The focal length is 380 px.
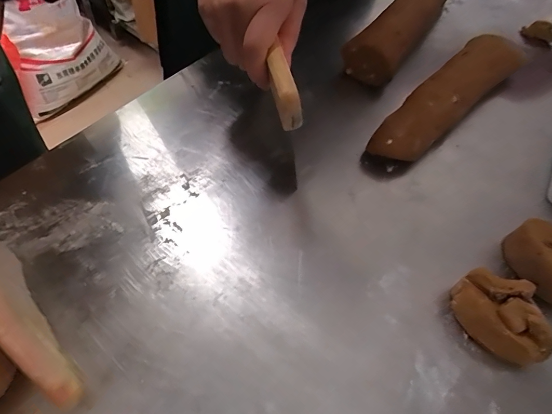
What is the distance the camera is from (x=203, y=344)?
27.0 centimetres

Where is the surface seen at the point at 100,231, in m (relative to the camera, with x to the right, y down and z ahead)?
(-0.146, 0.021, 0.305)

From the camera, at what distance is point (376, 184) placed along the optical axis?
1.249ft

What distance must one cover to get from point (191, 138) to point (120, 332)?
0.191 metres

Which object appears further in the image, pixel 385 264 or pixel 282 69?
pixel 385 264

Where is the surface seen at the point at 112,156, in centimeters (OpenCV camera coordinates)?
(-15.5, -4.8, 34.8)

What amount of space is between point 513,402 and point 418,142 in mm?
216

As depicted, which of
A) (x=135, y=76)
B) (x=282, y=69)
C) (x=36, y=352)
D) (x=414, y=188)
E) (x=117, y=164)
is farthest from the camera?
(x=135, y=76)

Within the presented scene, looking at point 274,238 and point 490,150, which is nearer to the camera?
point 274,238

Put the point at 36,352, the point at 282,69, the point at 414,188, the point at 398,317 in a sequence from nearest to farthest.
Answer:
the point at 36,352 < the point at 282,69 < the point at 398,317 < the point at 414,188

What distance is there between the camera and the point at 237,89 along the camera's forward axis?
1.364ft

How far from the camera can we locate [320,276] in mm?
305

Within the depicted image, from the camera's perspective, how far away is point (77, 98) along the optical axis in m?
1.422

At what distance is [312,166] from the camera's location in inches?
14.68

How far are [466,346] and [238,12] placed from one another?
0.992 ft

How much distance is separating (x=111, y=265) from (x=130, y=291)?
27 millimetres

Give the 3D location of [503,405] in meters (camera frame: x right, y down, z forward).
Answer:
(0.157, 0.137, 0.272)

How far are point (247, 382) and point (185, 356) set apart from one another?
0.047 m

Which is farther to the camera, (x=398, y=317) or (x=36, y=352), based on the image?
(x=398, y=317)

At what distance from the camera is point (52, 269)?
0.284 metres

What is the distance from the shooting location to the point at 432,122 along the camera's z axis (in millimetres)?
360

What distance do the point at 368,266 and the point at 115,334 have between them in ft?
0.664

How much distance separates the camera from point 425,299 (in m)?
0.309
